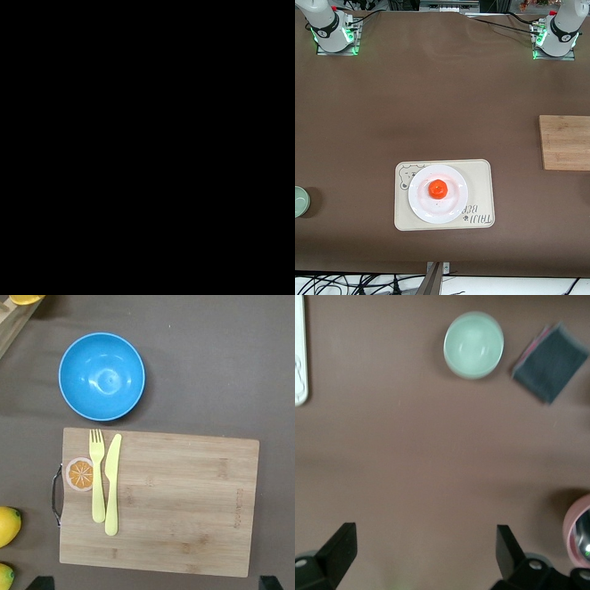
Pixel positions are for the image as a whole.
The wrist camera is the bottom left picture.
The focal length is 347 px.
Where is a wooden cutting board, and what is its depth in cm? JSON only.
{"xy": [176, 502], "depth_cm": 58.3}
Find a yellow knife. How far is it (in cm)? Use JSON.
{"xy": [112, 479], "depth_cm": 57.9}
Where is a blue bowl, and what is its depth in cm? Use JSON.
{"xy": [102, 376], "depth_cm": 56.5}
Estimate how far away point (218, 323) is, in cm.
56.7
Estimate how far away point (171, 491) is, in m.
0.581
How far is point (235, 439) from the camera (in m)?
0.571
